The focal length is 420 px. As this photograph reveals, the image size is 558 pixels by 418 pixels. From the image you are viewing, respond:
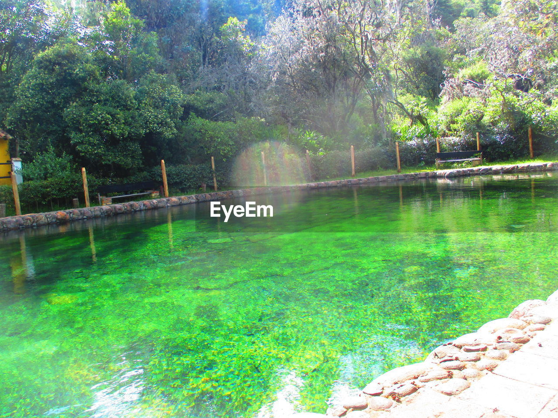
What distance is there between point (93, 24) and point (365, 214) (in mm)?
17701

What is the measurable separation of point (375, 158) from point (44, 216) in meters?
13.6

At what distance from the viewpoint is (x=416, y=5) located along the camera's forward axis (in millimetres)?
37125

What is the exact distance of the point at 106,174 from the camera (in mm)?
15836

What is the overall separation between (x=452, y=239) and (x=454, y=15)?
41.3 m

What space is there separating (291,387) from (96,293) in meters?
3.16

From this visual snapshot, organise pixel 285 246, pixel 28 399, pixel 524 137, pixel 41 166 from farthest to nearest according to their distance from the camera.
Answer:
pixel 524 137
pixel 41 166
pixel 285 246
pixel 28 399

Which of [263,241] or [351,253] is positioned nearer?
[351,253]

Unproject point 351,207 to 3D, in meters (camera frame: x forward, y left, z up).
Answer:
(10.41, -1.81, 0.04)

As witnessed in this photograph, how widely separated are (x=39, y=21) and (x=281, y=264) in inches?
691

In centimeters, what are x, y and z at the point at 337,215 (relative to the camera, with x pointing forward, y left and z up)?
(933, -131, -15)

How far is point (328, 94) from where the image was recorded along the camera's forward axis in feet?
68.5

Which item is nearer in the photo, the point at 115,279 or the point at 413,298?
the point at 413,298

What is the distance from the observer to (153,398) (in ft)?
8.77

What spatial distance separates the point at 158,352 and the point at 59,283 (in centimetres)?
286

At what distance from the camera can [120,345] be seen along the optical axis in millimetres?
3496

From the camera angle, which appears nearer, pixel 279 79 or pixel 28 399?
pixel 28 399

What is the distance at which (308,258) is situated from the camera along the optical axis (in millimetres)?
5809

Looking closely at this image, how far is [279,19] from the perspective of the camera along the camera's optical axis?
20797 millimetres

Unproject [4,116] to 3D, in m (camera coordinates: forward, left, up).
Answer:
(16.34, 10.79, 3.66)

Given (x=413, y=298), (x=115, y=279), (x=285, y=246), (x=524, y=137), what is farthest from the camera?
(x=524, y=137)

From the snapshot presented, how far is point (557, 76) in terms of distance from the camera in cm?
1892

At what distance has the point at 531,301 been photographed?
3074mm
